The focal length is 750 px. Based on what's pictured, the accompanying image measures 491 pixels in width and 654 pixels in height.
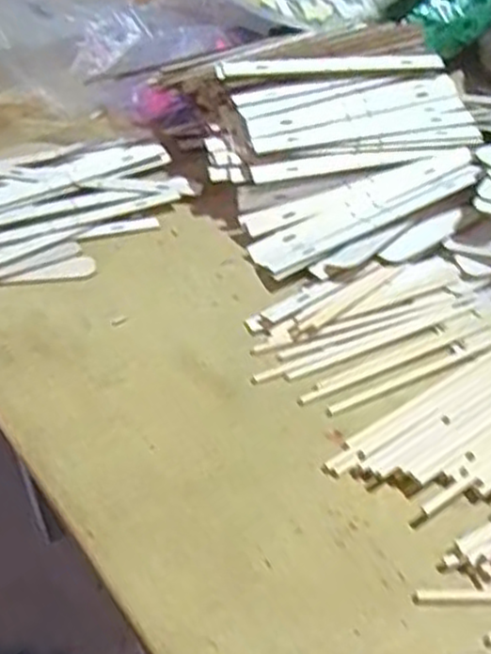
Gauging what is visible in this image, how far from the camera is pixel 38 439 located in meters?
0.447

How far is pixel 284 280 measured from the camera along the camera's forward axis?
545 millimetres

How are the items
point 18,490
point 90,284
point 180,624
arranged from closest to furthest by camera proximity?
point 180,624, point 90,284, point 18,490

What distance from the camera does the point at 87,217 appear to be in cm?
61.3

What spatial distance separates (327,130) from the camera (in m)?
0.604

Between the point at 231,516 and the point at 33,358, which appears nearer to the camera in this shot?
the point at 231,516

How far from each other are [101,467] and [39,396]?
7.3cm

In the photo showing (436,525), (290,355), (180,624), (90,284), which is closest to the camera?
(180,624)

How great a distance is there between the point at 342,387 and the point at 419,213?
18.3 cm

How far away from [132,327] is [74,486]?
0.440ft

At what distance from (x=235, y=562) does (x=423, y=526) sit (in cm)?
10.0

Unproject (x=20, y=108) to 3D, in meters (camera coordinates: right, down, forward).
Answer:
(-0.248, -0.240, 0.809)

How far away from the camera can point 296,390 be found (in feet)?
1.549

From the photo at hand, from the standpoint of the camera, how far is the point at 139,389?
0.477 meters

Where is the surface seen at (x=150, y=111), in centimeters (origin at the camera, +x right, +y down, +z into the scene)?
(-9.3, -21.2, 72.1)

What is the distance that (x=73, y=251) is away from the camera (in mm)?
587

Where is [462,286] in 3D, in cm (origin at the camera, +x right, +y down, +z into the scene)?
(15.6, -2.9, 53.1)

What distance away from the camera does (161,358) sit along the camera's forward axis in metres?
0.497

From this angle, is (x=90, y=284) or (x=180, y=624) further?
(x=90, y=284)

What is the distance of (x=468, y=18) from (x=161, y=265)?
46.6cm

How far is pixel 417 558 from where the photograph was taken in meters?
0.385

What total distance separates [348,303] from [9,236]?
0.897ft

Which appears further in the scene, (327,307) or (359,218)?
(359,218)
